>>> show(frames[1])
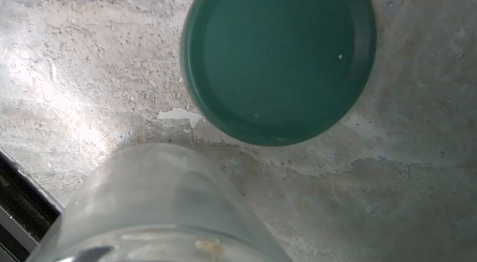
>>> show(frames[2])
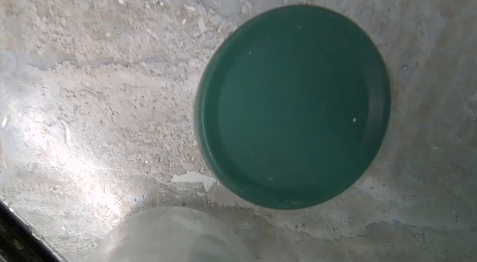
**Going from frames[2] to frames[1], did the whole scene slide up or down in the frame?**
up

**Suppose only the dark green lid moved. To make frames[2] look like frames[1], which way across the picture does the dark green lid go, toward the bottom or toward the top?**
toward the top

